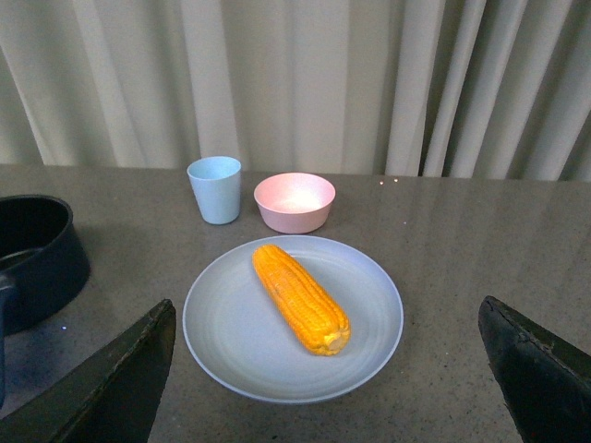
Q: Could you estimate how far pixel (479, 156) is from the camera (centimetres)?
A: Roughly 68.0 centimetres.
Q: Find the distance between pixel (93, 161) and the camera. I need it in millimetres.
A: Roughly 776 millimetres.
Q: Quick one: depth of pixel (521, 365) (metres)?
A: Estimated at 0.083 metres.
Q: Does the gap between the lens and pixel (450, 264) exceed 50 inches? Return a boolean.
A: False
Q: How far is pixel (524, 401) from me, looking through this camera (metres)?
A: Roughly 0.082 metres.
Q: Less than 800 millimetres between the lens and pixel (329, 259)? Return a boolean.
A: True
